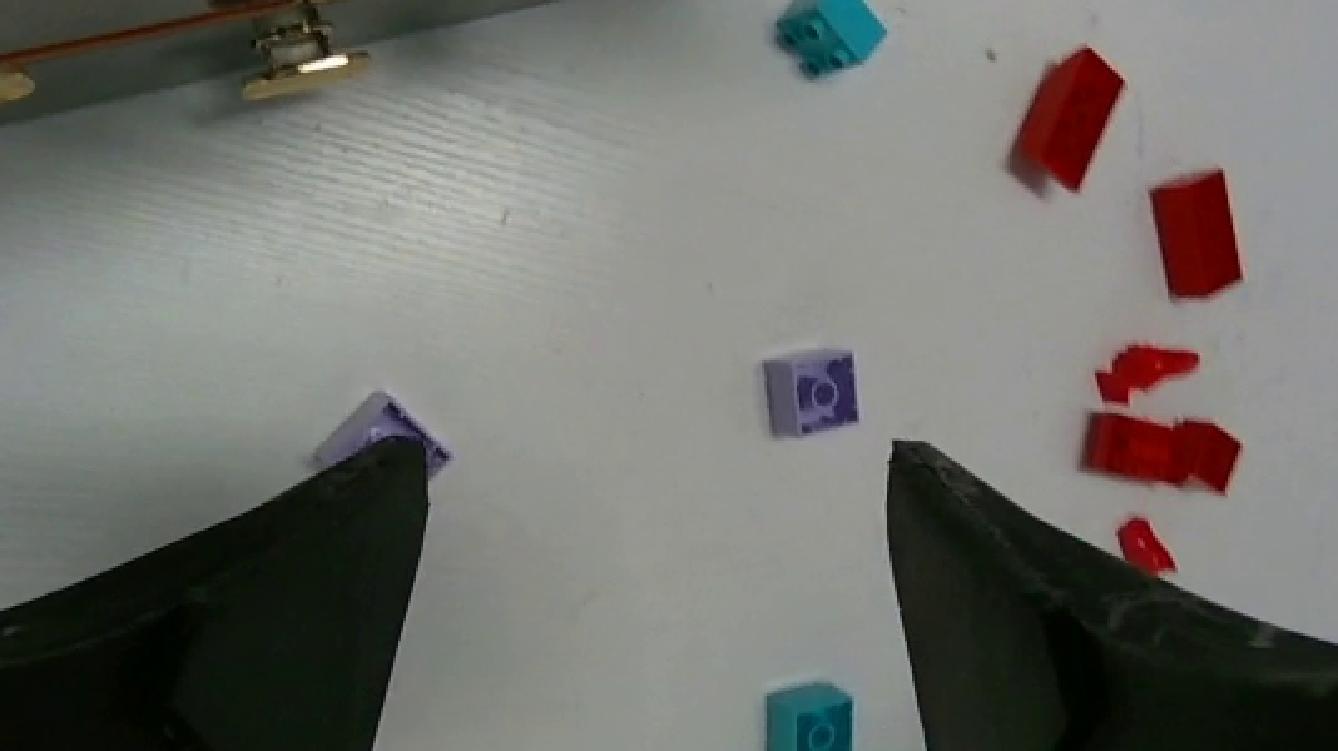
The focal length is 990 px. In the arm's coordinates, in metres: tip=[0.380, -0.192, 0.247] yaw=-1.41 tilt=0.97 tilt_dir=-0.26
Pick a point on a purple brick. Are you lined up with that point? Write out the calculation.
Purple brick: pixel (810, 384)
Going straight down, the gripper lands at: (350, 379)
Gap right in the image ~ 0.180 m
Gap up in the image ~ -0.006 m
Image right, in the arm's axes = (cos(yaw), sin(yaw)) = (cos(-1.41), sin(-1.41)) = (0.160, -0.987)
Image up, in the arm's axes = (-sin(yaw), cos(yaw)) = (0.987, 0.160)
Move = gap right * image right + gap up * image up = 0.180 * (0.160, -0.987) + (-0.006) * (0.987, 0.160) = (0.023, -0.179) m
Target = tip + move = (0.380, -0.192) + (0.023, -0.179) = (0.403, -0.371) m
Distance to move = sqrt(0.023**2 + (-0.179)**2) = 0.180 m
Lined up (within 0.02 m)? 0.180 >= 0.02, so no
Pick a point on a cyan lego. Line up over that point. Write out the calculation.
Cyan lego: pixel (810, 717)
Going straight down, the gripper lands at: (350, 379)
Gap right in the image ~ 0.187 m
Gap up in the image ~ -0.152 m
Image right, in the arm's axes = (cos(yaw), sin(yaw)) = (cos(-1.41), sin(-1.41)) = (0.160, -0.987)
Image up, in the arm's axes = (-sin(yaw), cos(yaw)) = (0.987, 0.160)
Move = gap right * image right + gap up * image up = 0.187 * (0.160, -0.987) + (-0.152) * (0.987, 0.160) = (-0.120, -0.209) m
Target = tip + move = (0.380, -0.192) + (-0.120, -0.209) = (0.260, -0.401) m
Distance to move = sqrt((-0.120)**2 + (-0.209)**2) = 0.241 m
Lined up before the move (within 0.02 m)? 0.241 >= 0.02, so no
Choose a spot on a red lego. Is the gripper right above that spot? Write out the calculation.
Red lego: pixel (1076, 96)
Going straight down, the gripper lands at: (350, 379)
Gap right in the image ~ 0.326 m
Gap up in the image ~ 0.128 m
Image right, in the arm's axes = (cos(yaw), sin(yaw)) = (cos(-1.41), sin(-1.41)) = (0.160, -0.987)
Image up, in the arm's axes = (-sin(yaw), cos(yaw)) = (0.987, 0.160)
Move = gap right * image right + gap up * image up = 0.326 * (0.160, -0.987) + 0.128 * (0.987, 0.160) = (0.178, -0.301) m
Target = tip + move = (0.380, -0.192) + (0.178, -0.301) = (0.558, -0.493) m
Distance to move = sqrt(0.178**2 + (-0.301)**2) = 0.350 m
Lined up (within 0.02 m)? 0.350 >= 0.02, so no
